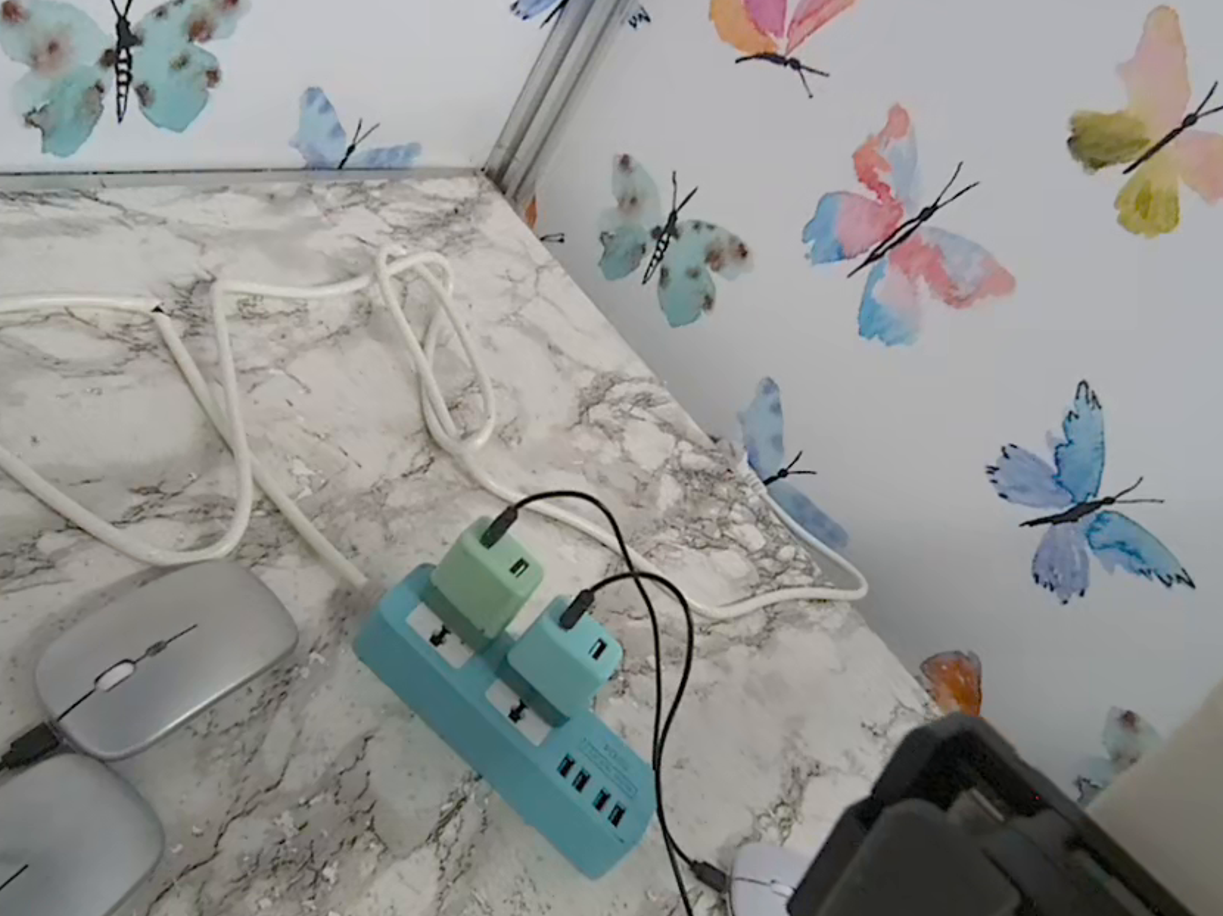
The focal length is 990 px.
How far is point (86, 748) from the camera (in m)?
0.37
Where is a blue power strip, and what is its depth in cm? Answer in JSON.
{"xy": [568, 772], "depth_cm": 45.9}
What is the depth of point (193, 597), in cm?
42.8
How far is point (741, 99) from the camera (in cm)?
76.7
